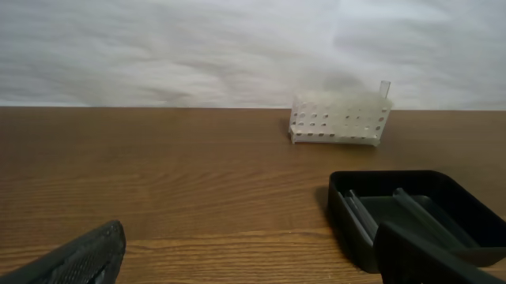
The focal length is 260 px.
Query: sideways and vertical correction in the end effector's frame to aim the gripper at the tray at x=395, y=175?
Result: Right: 8.1in and down: 5.2in
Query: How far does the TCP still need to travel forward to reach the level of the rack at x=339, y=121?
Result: 15.3in
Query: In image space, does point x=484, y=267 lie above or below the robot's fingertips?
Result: Below
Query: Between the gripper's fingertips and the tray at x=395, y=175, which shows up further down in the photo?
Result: The gripper's fingertips
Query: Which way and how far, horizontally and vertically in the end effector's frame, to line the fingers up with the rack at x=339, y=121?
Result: Right: 6.4in and down: 4.1in
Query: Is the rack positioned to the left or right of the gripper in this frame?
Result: Right
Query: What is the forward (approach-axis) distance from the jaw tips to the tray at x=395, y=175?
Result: 9.6in
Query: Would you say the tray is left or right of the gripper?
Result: Right
